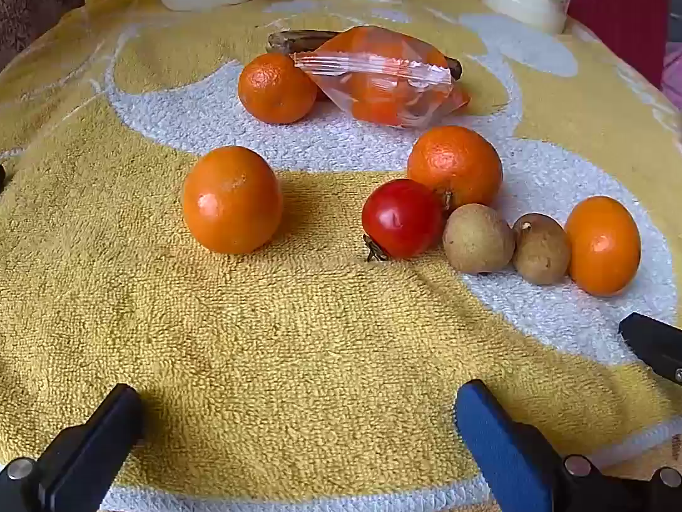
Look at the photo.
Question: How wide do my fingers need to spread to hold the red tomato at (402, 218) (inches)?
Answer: 1.2 inches

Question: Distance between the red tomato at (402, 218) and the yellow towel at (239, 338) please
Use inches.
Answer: 2.6 inches

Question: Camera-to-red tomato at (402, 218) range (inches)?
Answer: 5.0 inches

